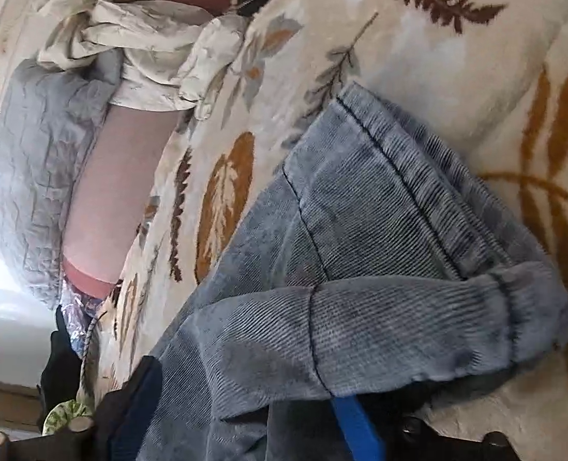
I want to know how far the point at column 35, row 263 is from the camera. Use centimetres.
approx. 60.0 cm
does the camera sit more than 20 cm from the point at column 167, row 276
yes
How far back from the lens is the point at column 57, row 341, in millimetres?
approx. 825 mm
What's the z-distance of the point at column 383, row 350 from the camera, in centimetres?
approx. 7.4 cm
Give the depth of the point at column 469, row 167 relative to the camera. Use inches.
approx. 4.4 in
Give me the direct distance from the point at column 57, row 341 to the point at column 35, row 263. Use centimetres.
approx. 40.6 cm
